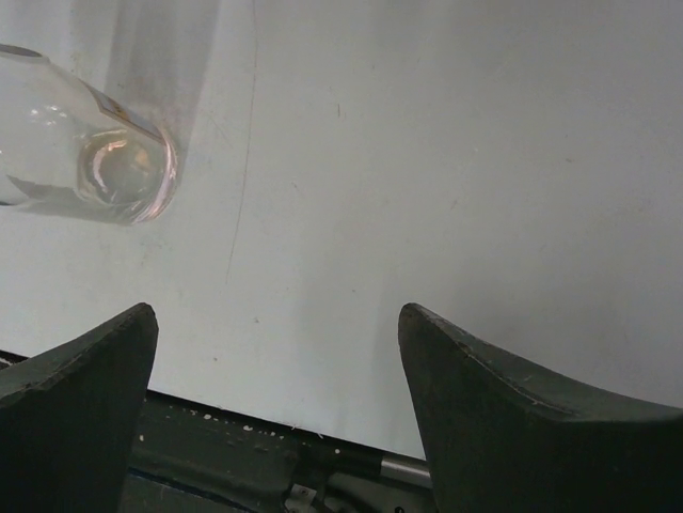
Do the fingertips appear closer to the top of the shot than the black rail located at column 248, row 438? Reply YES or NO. YES
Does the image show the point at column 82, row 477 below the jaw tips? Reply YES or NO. YES
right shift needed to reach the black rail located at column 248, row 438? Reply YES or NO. NO
